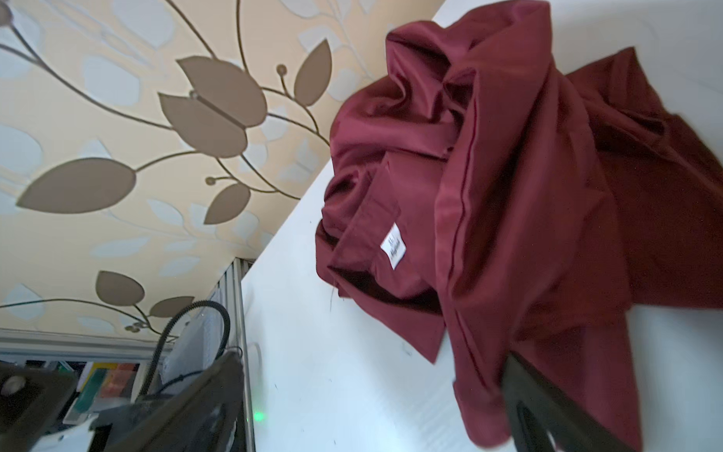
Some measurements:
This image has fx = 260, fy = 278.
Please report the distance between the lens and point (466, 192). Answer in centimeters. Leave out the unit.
11.4

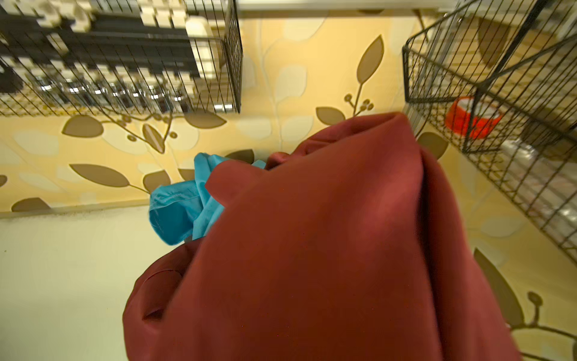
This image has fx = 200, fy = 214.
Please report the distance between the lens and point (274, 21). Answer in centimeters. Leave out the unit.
34.0

